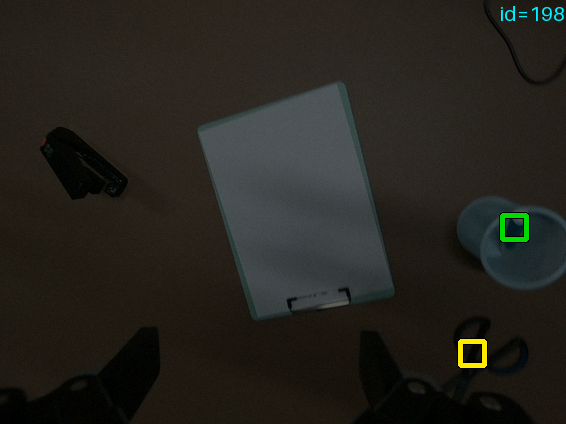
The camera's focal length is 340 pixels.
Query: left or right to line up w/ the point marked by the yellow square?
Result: right
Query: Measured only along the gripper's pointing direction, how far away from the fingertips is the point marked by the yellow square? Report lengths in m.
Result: 0.293 m
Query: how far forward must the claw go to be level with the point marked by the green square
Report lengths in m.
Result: 0.193 m
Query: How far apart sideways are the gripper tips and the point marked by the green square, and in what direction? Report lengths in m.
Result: right: 0.253 m
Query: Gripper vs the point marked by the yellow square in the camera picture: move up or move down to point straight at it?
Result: down
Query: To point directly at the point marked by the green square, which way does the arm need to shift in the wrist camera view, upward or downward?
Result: up
